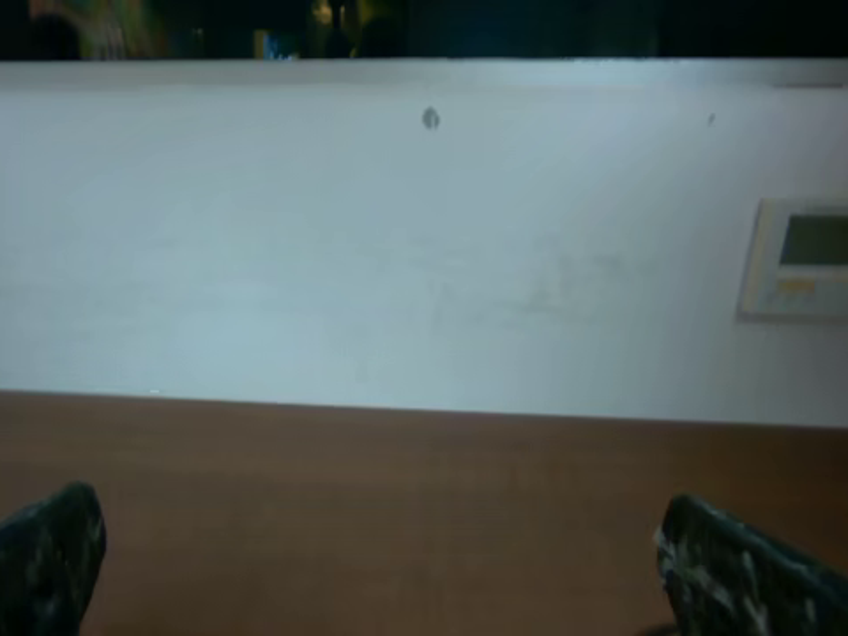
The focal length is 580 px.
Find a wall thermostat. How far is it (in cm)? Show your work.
Pixel: (824, 257)
Edge pixels: (817, 200), (817, 315)
Apparent span = 315 - 200 = 115 px
Actual span: about 12.5 cm
Depth = focal length * actual span / apparent span = 580 * 12.5 / 115 = 63.0 cm
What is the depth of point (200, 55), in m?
0.599
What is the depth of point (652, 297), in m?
0.633
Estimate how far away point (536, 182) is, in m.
0.604
